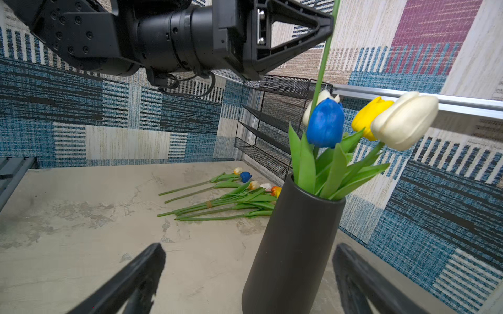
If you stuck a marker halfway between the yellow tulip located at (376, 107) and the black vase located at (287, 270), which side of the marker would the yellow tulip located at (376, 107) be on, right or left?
right

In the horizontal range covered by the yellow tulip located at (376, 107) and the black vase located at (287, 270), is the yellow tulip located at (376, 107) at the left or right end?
right

